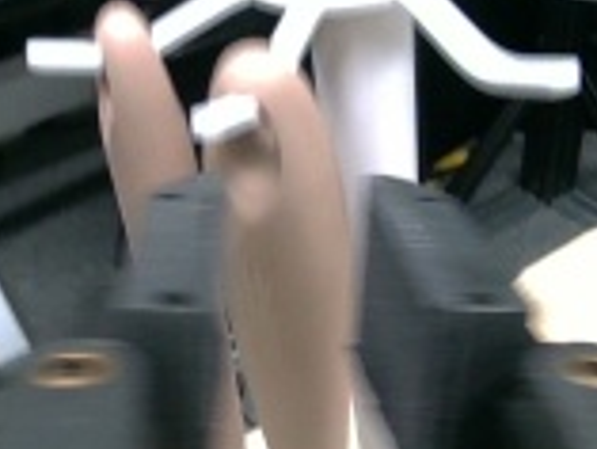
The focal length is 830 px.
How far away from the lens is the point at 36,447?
0.206ft

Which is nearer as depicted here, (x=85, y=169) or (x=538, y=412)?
(x=538, y=412)

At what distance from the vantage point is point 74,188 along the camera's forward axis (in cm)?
193.0

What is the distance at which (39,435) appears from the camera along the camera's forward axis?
0.06 meters

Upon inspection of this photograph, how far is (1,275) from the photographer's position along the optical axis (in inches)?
66.97

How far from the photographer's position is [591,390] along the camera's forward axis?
0.241ft

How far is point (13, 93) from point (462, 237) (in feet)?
5.51

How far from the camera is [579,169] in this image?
6.009 ft

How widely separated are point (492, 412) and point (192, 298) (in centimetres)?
3.2

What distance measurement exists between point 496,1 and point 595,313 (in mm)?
1037

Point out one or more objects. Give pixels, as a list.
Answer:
- spatula handle [294, 287]

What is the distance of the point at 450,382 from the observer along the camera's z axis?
8.2cm

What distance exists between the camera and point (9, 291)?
1.66 meters

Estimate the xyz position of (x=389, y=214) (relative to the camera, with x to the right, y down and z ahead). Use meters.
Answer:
(0.011, -0.001, 0.100)

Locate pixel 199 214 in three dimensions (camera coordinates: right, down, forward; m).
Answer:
(-0.012, -0.001, 0.100)

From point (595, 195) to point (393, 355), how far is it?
5.856ft
